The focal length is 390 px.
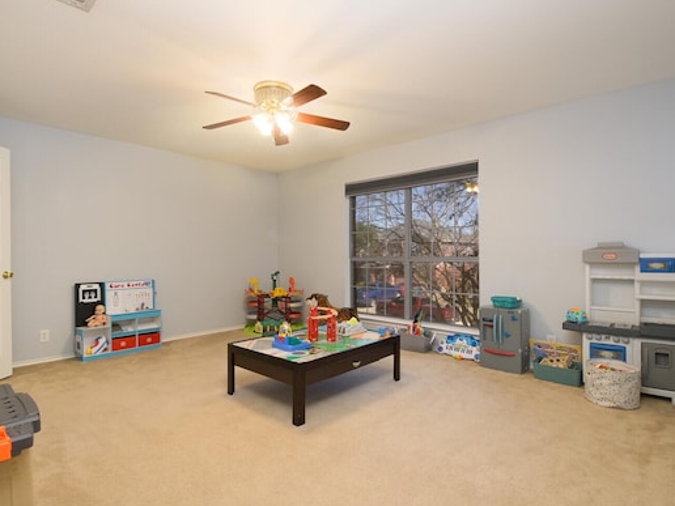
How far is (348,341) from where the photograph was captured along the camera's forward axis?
3168 millimetres

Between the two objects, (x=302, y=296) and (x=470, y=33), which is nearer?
(x=470, y=33)

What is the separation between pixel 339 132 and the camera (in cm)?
428

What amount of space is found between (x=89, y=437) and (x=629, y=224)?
4.36 metres

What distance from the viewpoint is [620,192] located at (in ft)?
11.1

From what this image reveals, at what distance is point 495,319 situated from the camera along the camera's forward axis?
3.76 meters

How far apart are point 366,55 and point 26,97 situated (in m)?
2.95

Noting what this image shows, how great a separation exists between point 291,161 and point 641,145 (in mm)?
3981

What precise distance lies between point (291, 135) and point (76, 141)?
2.37m

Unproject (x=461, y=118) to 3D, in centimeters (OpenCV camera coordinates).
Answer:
(125, -136, 394)

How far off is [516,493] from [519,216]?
9.05ft

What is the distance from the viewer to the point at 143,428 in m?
2.48

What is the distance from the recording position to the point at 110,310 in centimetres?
436

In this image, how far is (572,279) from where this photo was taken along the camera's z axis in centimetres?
363

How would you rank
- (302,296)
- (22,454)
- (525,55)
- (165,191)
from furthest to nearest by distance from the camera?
1. (302,296)
2. (165,191)
3. (525,55)
4. (22,454)

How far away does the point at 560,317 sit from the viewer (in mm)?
3681

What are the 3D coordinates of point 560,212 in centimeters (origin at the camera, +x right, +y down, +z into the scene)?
(210, -38, 369)

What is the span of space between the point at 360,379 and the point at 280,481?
1565 millimetres

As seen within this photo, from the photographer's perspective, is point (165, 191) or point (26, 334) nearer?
point (26, 334)

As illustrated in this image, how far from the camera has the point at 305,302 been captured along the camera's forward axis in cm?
585

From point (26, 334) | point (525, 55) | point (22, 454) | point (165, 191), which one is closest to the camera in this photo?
point (22, 454)

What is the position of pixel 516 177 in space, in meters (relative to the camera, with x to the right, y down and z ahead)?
(1.80, -0.77, 3.94)

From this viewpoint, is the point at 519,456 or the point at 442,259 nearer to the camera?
the point at 519,456
